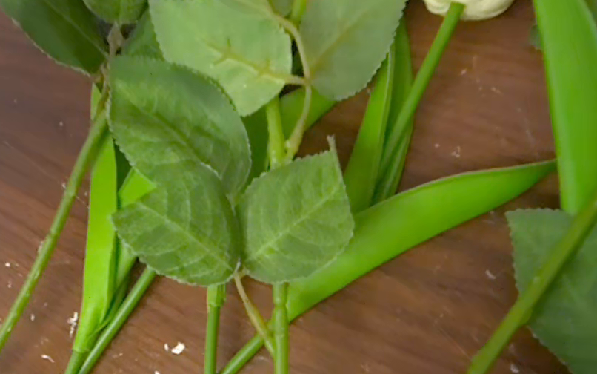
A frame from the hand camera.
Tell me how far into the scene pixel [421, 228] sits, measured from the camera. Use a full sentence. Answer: Pixel [421, 228] sits 175 millimeters from the camera.
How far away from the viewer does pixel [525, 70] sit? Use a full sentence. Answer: Pixel [525, 70] sits 198 millimeters from the camera.
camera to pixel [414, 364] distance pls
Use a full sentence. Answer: As far as I can tell, pixel [414, 364] is 171 millimeters from the camera.
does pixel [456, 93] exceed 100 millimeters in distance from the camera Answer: Yes
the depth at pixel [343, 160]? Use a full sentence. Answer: The camera is separated from pixel [343, 160] by 205 millimeters.
